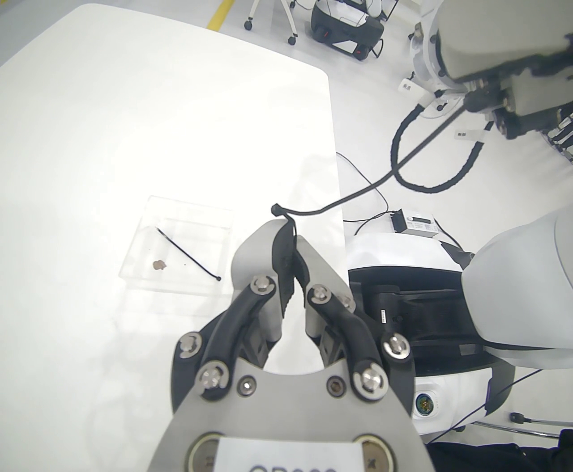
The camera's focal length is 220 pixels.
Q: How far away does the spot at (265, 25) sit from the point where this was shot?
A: 1891 mm
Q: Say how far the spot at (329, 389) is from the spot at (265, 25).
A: 2735 mm
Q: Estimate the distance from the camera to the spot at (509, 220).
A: 1687 mm
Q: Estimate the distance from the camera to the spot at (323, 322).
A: 82 mm
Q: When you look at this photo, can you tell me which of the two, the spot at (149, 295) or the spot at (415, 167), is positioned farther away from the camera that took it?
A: the spot at (415, 167)
